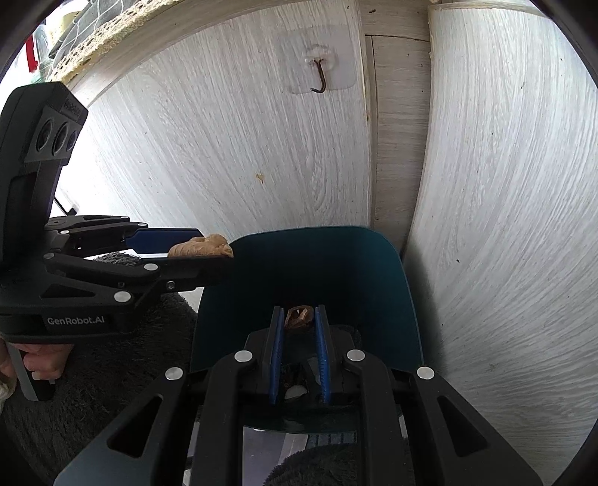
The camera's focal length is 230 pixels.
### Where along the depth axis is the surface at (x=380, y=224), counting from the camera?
27.2 cm

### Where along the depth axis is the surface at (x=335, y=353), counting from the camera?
8.3 cm

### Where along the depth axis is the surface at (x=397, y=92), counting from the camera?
15.0 cm

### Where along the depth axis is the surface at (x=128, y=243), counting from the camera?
12.6 cm

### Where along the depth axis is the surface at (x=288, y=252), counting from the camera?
30.8 cm

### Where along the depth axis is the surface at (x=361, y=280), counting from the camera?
32.6 cm

